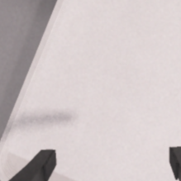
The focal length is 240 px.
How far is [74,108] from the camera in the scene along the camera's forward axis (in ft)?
0.87

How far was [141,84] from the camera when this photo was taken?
24.5 cm

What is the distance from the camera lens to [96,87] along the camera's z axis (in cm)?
25.3

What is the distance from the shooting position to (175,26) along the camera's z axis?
0.725 ft

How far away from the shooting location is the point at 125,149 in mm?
271

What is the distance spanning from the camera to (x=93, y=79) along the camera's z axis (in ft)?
0.82

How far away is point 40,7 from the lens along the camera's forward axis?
0.788ft

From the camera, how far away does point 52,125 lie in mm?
275
